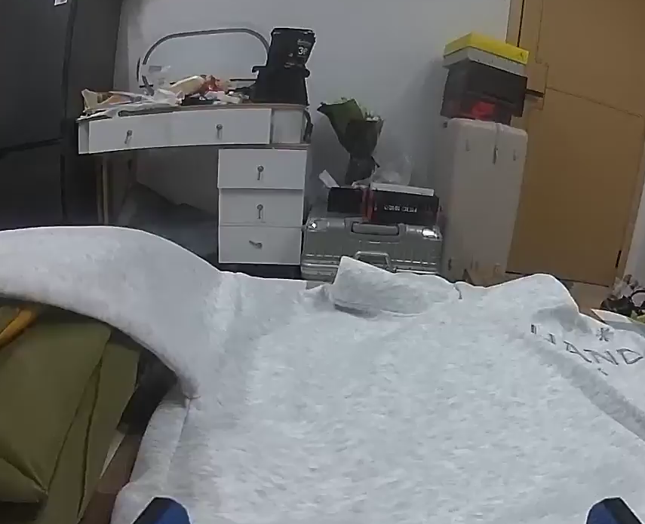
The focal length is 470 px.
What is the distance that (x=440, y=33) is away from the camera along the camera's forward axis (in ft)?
6.122

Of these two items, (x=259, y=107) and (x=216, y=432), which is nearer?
(x=216, y=432)

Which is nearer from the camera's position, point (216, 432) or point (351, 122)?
point (216, 432)

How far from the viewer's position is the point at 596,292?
2015mm

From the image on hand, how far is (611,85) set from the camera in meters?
1.842

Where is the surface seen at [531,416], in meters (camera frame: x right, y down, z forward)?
(0.158, 0.113, 0.312)

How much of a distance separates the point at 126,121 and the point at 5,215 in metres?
0.691

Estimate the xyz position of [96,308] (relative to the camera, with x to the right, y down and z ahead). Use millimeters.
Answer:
(-116, 18, 219)

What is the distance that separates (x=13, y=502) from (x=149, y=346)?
12.4 centimetres

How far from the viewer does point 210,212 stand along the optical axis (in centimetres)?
192.5

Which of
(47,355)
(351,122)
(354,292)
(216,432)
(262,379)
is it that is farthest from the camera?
(351,122)

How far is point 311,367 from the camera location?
0.357 metres

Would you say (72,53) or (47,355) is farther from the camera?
(72,53)

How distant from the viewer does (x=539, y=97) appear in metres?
1.902

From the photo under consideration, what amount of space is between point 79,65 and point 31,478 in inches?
75.64

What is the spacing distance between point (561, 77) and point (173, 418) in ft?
7.262

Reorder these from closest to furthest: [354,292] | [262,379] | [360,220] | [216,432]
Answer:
[216,432], [262,379], [354,292], [360,220]

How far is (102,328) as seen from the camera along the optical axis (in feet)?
0.716

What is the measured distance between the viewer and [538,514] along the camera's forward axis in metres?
0.210

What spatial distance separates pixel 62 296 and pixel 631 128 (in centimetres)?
244.6

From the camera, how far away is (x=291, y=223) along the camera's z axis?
1.702 metres

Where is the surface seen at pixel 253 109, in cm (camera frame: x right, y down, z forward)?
(-25.2, -54.5, 157.7)

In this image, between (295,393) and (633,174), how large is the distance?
7.604 feet
